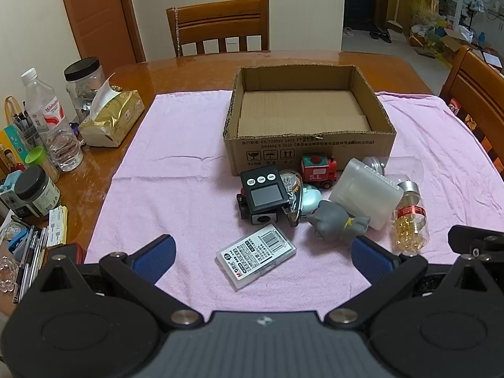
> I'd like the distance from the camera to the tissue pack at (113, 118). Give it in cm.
47.4
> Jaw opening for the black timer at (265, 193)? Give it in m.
0.053
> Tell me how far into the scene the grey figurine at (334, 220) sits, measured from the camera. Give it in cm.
31.7
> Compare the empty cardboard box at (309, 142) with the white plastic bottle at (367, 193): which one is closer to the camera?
white plastic bottle
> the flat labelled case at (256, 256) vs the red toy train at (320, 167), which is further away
red toy train
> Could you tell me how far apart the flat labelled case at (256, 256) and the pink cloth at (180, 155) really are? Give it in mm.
241
